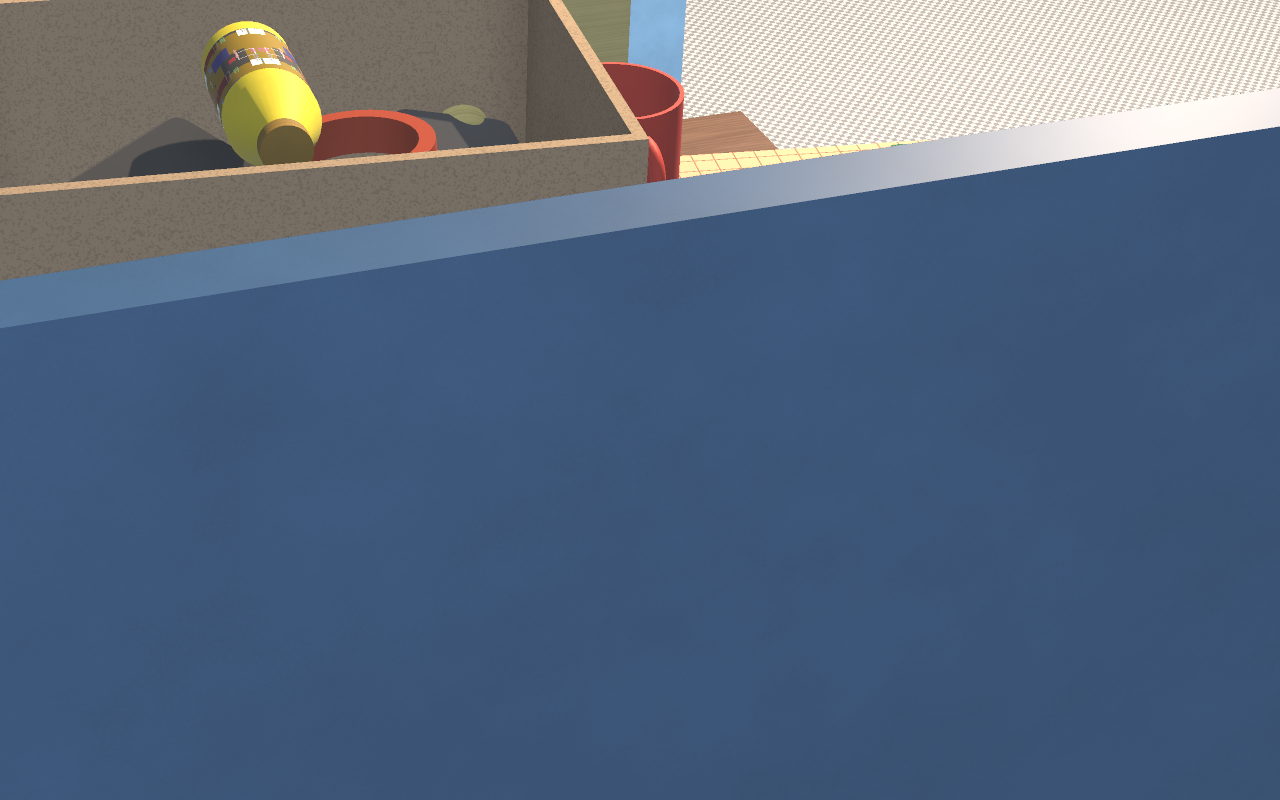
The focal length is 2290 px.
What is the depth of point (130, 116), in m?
1.466
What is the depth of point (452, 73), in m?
1.513
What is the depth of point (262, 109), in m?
1.280
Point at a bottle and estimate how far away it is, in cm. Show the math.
Pixel: (261, 95)
Edges: (218, 114), (304, 78)
Span in the image = sqrt((304 - 218)**2 + (114 - 78)**2) = 93 px
Real span ~ 5.3 cm
Distance = focal length * real span / span in the image = 2290 * 5.3 / 93 = 130.5 cm
